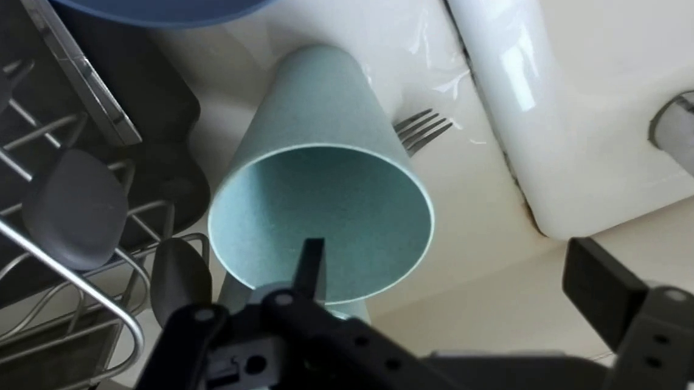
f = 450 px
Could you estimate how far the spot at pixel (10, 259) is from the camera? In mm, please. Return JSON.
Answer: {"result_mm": 304}
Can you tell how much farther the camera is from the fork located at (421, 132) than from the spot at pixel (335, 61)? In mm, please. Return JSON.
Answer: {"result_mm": 63}
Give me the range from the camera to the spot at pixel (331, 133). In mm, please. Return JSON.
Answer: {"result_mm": 147}
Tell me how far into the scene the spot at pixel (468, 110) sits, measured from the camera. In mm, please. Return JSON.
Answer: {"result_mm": 290}
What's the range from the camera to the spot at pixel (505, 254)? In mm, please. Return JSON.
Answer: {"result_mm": 386}
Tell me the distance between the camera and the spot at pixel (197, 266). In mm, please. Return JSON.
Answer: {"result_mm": 225}
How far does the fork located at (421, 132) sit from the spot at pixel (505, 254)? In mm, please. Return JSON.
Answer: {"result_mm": 159}
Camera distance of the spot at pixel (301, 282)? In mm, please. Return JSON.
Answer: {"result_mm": 126}
